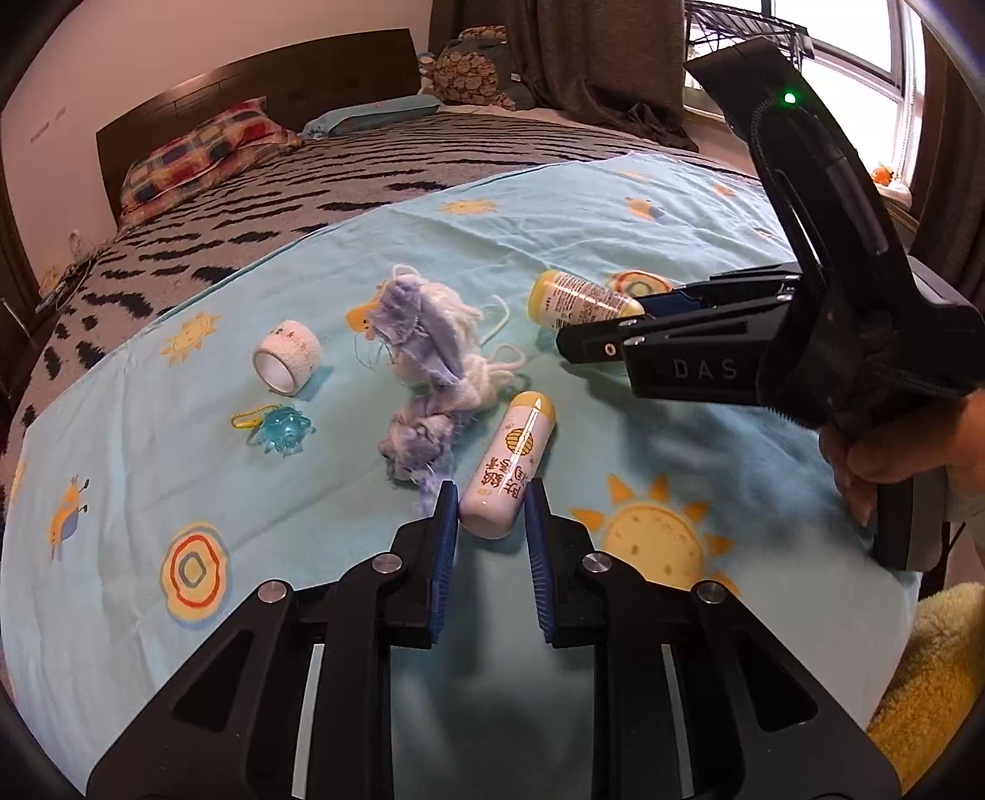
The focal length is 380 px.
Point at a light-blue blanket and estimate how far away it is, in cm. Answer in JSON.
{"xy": [278, 555], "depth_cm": 12.1}
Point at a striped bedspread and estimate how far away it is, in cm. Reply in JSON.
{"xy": [370, 172], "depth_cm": 51.5}
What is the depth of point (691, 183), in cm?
46.0
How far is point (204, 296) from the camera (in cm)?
27.5
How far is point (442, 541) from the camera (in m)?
0.087
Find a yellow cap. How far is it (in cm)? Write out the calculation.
Location: (535, 404)
Opposite edges: (516, 395), (554, 411)
Apparent span = √((554 - 516)² + (411 - 395)²) = 41 px
Real span ≈ 1.6 cm
Distance from the camera = focal length · real span / apparent span = 380 · 1.6 / 41 = 14.8 cm
